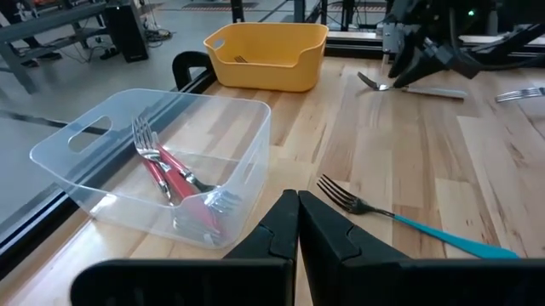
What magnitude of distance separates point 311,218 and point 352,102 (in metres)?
0.39

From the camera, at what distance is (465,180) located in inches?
11.68

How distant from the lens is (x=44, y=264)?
24.5cm

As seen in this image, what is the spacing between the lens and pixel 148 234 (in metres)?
0.27

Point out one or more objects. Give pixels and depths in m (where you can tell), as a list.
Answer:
- pale-handled fork (426, 90): 0.450 m
- clear bin (170, 161)

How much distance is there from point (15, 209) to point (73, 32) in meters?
2.83

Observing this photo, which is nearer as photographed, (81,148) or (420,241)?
(420,241)

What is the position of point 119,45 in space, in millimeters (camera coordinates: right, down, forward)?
(-1748, -1244, 3089)

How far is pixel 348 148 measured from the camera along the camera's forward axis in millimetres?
352

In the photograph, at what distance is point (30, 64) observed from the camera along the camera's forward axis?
318.6 centimetres

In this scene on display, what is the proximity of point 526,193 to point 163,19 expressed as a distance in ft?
17.35

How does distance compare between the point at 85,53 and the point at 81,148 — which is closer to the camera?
the point at 81,148

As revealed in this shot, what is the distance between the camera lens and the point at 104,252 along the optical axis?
252 millimetres

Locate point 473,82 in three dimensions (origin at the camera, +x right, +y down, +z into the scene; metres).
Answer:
(0.343, -0.127, 0.471)

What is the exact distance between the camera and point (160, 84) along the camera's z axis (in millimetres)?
2573

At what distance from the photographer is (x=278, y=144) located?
1.195 ft

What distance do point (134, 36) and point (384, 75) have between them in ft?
10.86

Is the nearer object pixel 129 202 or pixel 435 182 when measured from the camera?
pixel 129 202
